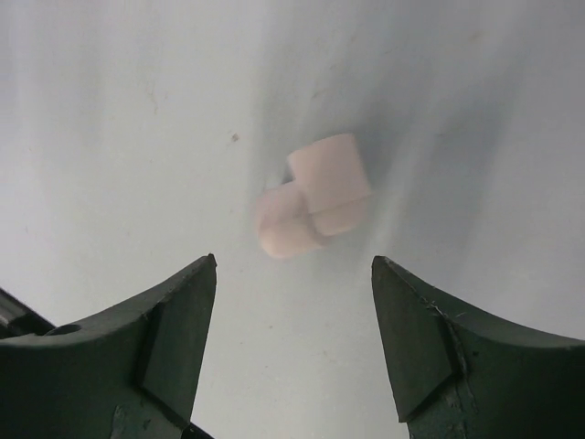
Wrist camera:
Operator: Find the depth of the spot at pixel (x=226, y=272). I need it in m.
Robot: 0.246 m
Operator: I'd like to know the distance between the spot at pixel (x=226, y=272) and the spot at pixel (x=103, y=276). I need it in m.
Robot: 0.136 m
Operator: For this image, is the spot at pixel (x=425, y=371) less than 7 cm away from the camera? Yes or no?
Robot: no
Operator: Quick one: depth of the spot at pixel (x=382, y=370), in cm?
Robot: 21.2 cm
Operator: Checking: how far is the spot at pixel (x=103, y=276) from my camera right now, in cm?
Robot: 31.0 cm
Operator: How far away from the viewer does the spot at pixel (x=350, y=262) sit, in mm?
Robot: 204 mm
